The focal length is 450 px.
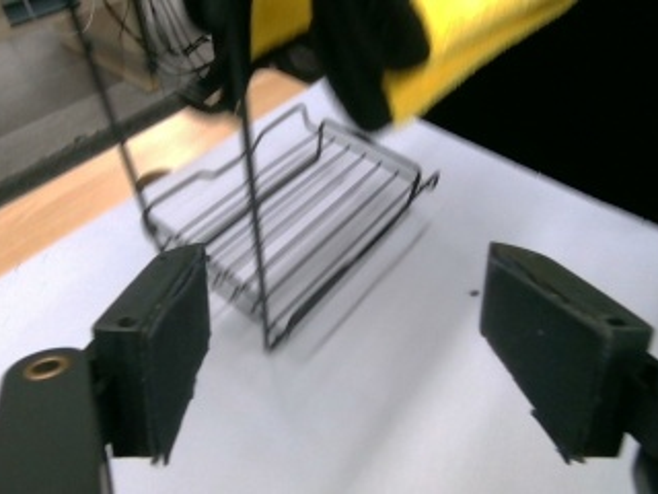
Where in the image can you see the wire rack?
(295,219)

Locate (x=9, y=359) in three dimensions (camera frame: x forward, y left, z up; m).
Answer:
(0.290, 0.220, -0.077)

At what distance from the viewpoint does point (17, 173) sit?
126.7 centimetres

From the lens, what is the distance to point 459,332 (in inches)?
13.42

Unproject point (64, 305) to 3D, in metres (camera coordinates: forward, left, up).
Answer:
(0.321, 0.198, -0.044)

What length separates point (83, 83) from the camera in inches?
63.00

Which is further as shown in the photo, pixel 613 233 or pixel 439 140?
pixel 439 140

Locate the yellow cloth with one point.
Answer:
(467,33)

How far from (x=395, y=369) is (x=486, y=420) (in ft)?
0.214

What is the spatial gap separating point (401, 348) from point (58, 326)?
0.249 meters

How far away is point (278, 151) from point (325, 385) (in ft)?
0.835

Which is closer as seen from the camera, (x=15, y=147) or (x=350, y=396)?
(x=350, y=396)

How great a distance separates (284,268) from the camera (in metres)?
0.365

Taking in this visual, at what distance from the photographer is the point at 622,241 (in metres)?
0.416

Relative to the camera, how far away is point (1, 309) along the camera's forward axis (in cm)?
31.3

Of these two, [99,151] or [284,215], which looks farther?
[99,151]

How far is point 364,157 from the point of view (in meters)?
0.465

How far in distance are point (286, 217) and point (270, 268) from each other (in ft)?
0.198

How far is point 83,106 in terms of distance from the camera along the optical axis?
4.946 feet
